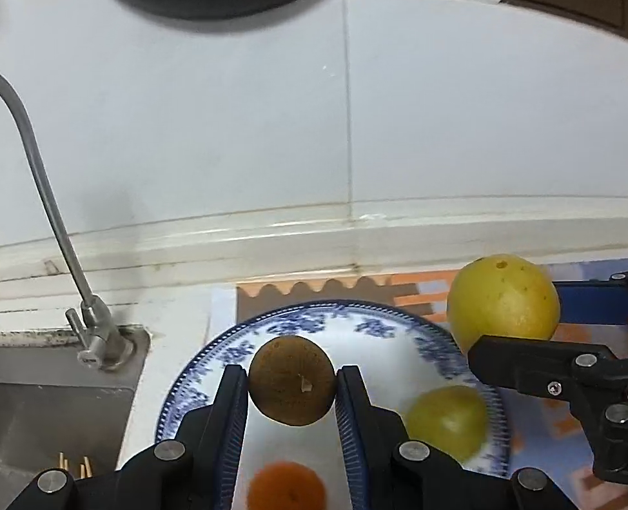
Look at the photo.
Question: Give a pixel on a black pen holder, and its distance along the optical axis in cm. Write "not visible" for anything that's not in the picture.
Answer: not visible

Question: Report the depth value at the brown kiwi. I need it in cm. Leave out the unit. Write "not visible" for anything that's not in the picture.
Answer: 11.0

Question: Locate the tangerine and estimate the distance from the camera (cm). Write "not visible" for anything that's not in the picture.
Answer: column 287, row 500, 16.1 cm

